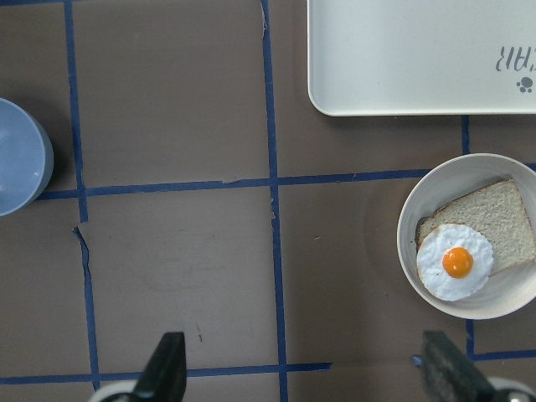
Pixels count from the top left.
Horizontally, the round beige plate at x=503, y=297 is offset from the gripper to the right.
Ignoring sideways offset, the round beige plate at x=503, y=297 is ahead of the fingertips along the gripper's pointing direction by 0.312 m.
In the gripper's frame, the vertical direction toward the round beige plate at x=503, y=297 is down.
